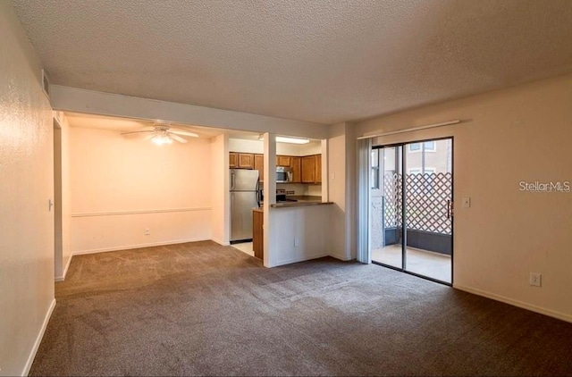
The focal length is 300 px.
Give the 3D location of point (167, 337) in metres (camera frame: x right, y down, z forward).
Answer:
(-1.04, 1.30, 2.61)

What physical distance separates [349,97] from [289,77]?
1.02 m

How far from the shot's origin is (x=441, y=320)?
2.92 m

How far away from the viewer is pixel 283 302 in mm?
3361

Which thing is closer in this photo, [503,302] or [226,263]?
[503,302]

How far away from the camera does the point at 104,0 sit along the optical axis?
177 cm

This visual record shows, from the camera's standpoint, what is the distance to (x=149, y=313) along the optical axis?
10.1 feet

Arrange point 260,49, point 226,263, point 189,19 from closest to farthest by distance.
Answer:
point 189,19 → point 260,49 → point 226,263

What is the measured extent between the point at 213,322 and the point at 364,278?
224 centimetres

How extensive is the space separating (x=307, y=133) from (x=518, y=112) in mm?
2904

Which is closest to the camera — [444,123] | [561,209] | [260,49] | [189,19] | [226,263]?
[189,19]

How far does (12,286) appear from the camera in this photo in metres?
1.83

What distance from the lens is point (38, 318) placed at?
2543mm

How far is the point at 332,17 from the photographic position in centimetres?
193

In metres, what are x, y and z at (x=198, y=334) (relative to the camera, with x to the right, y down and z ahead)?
(-0.78, 1.31, 2.66)

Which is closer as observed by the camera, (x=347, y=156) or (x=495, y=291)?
(x=495, y=291)

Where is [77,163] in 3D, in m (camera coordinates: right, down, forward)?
(-3.86, -0.45, 5.51)

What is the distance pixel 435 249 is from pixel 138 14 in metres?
5.40

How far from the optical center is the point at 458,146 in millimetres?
3797

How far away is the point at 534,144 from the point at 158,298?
4.47 m

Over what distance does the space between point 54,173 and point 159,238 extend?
2.59 meters

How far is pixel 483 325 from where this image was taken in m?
2.81
